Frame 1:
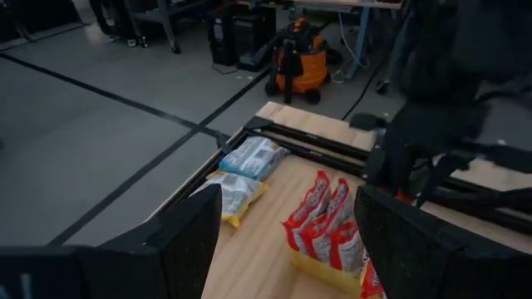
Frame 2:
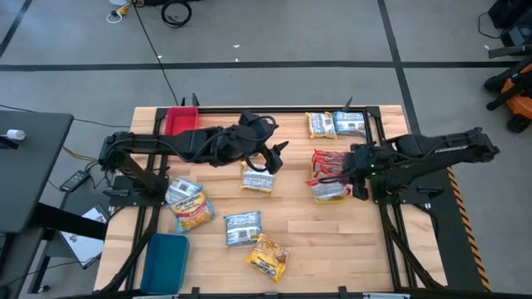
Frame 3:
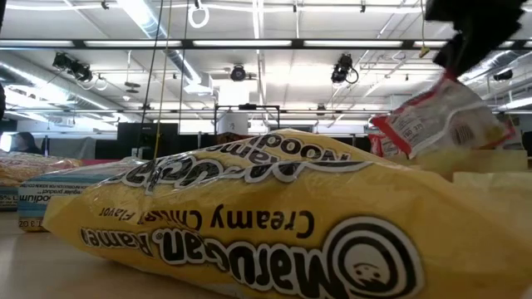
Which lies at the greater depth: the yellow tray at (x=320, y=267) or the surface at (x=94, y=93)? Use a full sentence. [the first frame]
Comparing the yellow tray at (x=320, y=267) with the surface at (x=94, y=93), the object at greater depth is the surface at (x=94, y=93).
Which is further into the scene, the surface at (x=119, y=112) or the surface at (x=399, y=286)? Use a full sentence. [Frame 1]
Comparing how far the surface at (x=119, y=112) and the surface at (x=399, y=286) are from the camera, the farther is the surface at (x=119, y=112).
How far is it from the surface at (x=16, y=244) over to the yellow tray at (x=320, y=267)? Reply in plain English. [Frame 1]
Straight-line distance, the surface at (x=16, y=244) to the yellow tray at (x=320, y=267): 1.7 m.
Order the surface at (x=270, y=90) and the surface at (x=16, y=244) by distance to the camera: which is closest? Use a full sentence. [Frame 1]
Of the surface at (x=270, y=90) and the surface at (x=16, y=244), the lower depth value goes to the surface at (x=16, y=244).
